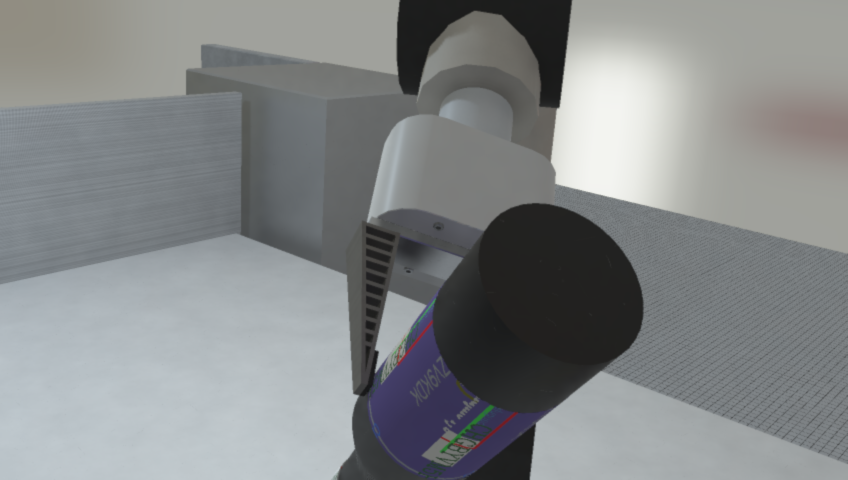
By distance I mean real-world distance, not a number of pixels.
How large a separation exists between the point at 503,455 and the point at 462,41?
464 mm

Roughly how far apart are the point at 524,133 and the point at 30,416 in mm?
837

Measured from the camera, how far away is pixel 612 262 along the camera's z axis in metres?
0.298

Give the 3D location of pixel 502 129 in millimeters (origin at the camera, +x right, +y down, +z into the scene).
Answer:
(41, -57, 457)

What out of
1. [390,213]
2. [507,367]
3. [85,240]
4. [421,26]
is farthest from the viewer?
[85,240]

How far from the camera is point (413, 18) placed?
0.488 metres

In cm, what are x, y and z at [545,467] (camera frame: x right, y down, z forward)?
(14.4, 26.9, 104.2)

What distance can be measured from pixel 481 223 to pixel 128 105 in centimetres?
131.8

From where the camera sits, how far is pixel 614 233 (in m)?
4.817

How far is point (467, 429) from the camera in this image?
316 mm

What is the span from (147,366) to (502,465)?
613mm

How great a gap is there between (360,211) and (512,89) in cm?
134.2

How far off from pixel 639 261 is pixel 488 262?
4.216m

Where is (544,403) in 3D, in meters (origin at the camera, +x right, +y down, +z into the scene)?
(0.041, 0.055, 0.296)

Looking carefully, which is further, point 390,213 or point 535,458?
point 535,458

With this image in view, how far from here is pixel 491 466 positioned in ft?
2.681

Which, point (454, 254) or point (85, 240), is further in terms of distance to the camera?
point (85, 240)

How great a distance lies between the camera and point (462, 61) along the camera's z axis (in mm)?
460

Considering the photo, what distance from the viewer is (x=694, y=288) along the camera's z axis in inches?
158.48

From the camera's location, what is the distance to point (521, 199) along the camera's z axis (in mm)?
422

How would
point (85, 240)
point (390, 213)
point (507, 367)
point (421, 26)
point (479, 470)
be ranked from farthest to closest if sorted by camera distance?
point (85, 240)
point (479, 470)
point (421, 26)
point (390, 213)
point (507, 367)

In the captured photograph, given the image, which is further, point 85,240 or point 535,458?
point 85,240

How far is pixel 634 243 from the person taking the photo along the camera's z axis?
4658mm
